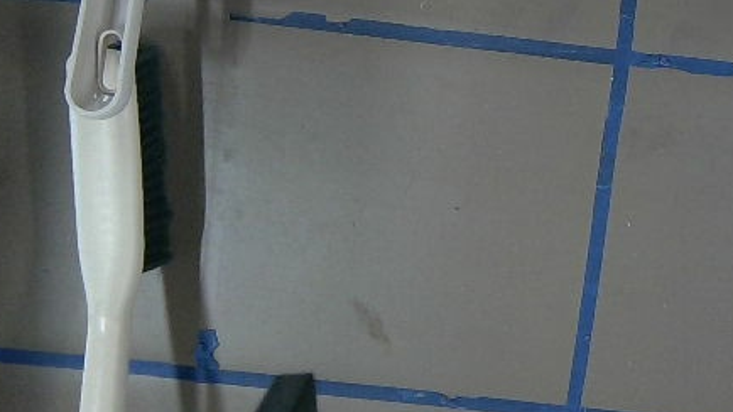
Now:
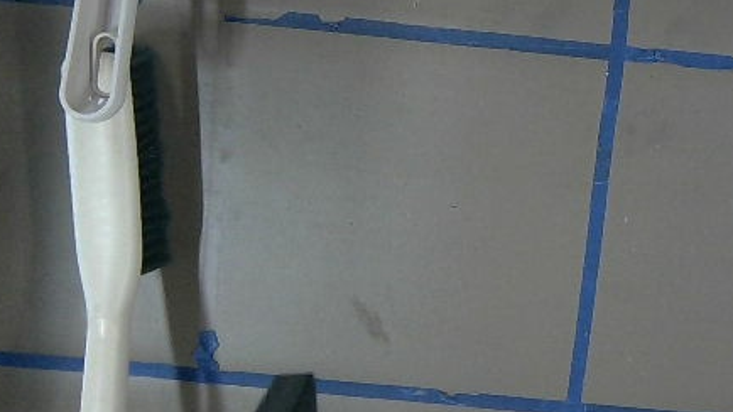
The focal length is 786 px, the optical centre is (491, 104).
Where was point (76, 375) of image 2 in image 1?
[76, 373]
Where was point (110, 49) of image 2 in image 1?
[116, 46]
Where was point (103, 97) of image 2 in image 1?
[108, 94]
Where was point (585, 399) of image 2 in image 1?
[585, 403]
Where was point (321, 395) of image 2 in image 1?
[321, 397]
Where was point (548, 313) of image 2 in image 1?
[549, 317]
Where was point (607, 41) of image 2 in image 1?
[612, 45]
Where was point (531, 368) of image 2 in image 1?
[531, 372]
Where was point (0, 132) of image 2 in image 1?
[3, 128]
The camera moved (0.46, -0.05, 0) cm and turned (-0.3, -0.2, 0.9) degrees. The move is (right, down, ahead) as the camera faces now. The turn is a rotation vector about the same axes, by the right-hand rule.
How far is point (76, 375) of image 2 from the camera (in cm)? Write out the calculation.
Match in image 1: (76, 373)
Lens distortion: small
With the camera's turn undone = (76, 373) rotated by (0.3, 0.2, -0.9) degrees = (84, 374)
Shift in x = 84 - 76 = 8 px, too small to triangulate
Estimated depth ≈ 51.9 cm
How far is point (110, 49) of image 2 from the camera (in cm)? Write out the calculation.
Match in image 1: (116, 46)
Lens distortion: small
With the camera's turn undone = (116, 46) rotated by (0.3, 0.2, -0.9) degrees = (118, 48)
Shift in x = 118 - 110 = 8 px, too small to triangulate
Estimated depth ≈ 42.0 cm
